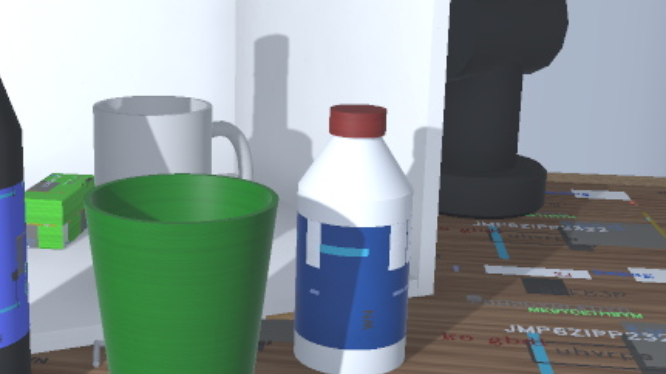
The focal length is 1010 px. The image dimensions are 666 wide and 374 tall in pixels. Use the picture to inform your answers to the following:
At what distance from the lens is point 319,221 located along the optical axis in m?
0.524

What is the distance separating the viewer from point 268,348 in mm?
569

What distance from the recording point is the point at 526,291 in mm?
679

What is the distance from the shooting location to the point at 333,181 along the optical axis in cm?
52.1

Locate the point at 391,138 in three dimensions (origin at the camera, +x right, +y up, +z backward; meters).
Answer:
(0.038, 0.032, -0.671)

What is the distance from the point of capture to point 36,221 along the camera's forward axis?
681 millimetres

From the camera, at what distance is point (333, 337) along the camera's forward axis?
1.754ft

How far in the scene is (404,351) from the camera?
1.836ft

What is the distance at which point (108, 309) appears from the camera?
0.437 meters

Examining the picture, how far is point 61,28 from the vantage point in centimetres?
81.6
